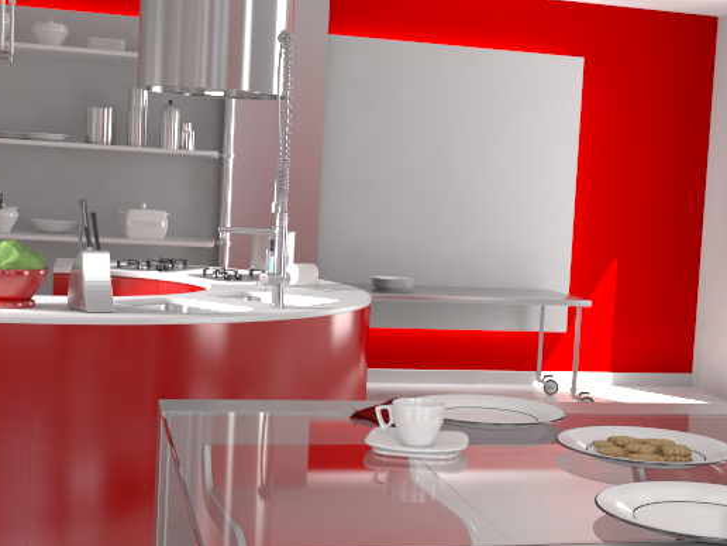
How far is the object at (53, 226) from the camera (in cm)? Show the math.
Opposite edges: (30, 222), (76, 225)
Actual span ≈ 26.3 cm
Span in the image = √((76 - 30)² + (225 - 222)²) = 46 px
Focal length ≈ 1250 px
Distance = focal length × actual span / span in the image = 1250 × 26.3 / 46 = 714.7 cm
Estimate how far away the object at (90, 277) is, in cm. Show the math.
Opposite edges: (90, 249), (90, 312)
Actual span ≈ 18.7 cm
Span in the image = 312 - 249 = 63 px
Distance = focal length × actual span / span in the image = 1250 × 18.7 / 63 = 371.0 cm
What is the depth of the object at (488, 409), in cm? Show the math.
Opposite edges: (445, 407), (564, 415)
Actual span ≈ 16.0 cm
Span in the image = √((564 - 445)² + (415 - 407)²) = 119 px
Distance = focal length × actual span / span in the image = 1250 × 16.0 / 119 = 168.1 cm
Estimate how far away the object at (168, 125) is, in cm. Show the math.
Opposite edges: (169, 100), (169, 149)
Actual span ≈ 27.3 cm
Span in the image = 149 - 100 = 49 px
Distance = focal length × actual span / span in the image = 1250 × 27.3 / 49 = 696.4 cm
